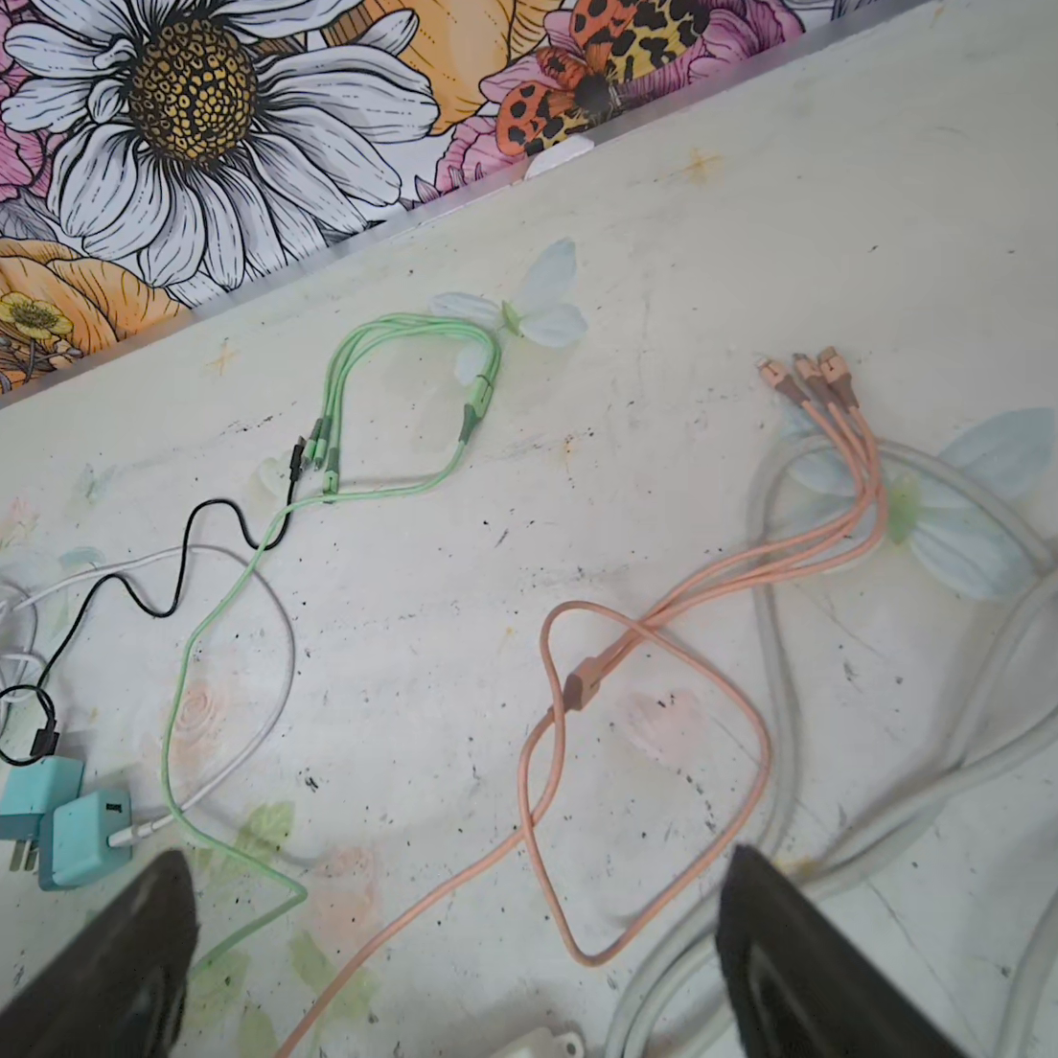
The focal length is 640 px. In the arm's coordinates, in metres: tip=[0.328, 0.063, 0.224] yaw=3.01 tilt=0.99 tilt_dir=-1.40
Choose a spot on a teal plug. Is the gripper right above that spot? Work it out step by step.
Teal plug: pixel (80, 856)
Going straight down, the gripper lands at: (658, 862)
Error right in the image ≈ -0.314 m
Error up in the image ≈ 0.003 m
Image right, in the arm's axes = (cos(yaw), sin(yaw)) = (cos(3.01), sin(3.01)) = (-0.991, 0.131)
Image up, in the arm's axes = (-sin(yaw), cos(yaw)) = (-0.131, -0.991)
Move = error right × image right + error up × image up = -0.314 × (-0.991, 0.131) + 0.003 × (-0.131, -0.991) = (0.311, -0.044) m
Goal = tip + move = (0.328, 0.063) + (0.311, -0.044) = (0.639, 0.019) m
Distance to move = √(0.311² + (-0.044)²) = 0.314 m
Lined up (within 0.02 m)? 0.314 ≥ 0.02, so no
